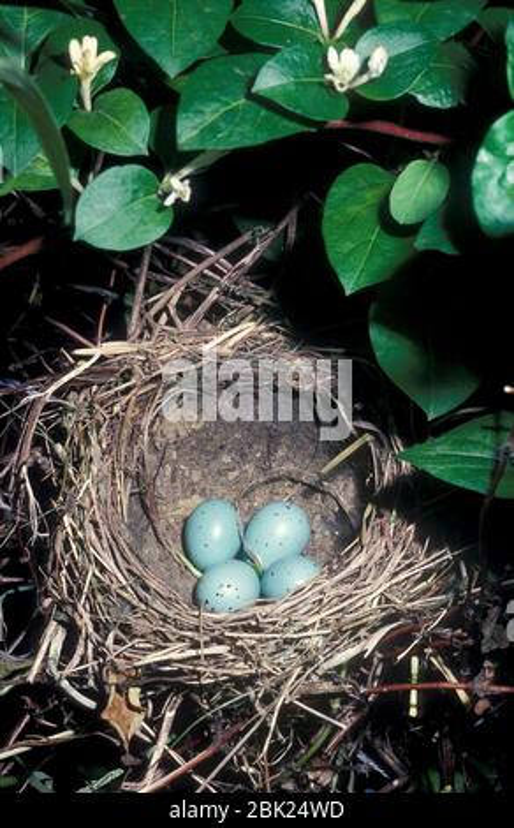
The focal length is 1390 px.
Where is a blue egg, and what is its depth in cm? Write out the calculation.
Pixel: (212, 534)
Edge pixels: (199, 568), (224, 501)
Size in pixels = sqrt((224 - 199)^2 + (568 - 501)^2) = 72 px
Real size: about 2.7 cm
Distance = focal length * real size / size in pixels = 1390 * 2.7 / 72 = 52.1 cm
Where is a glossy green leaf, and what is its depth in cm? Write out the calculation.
Pixel: (419, 347)
Edge pixels: (388, 284), (451, 409)
Size in pixels = sqrt((451 - 388)^2 + (409 - 284)^2) = 140 px
Real size: about 4.6 cm
Distance = focal length * real size / size in pixels = 1390 * 4.6 / 140 = 45.7 cm
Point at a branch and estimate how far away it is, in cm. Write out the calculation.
Pixel: (393, 131)
Edge pixels: (328, 122), (453, 140)
Size in pixels = sqrt((453 - 328)^2 + (140 - 122)^2) = 126 px
Real size: about 4.0 cm
Distance = focal length * real size / size in pixels = 1390 * 4.0 / 126 = 44.1 cm
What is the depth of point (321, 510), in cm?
55.7
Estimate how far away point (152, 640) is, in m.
0.469
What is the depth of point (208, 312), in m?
0.525
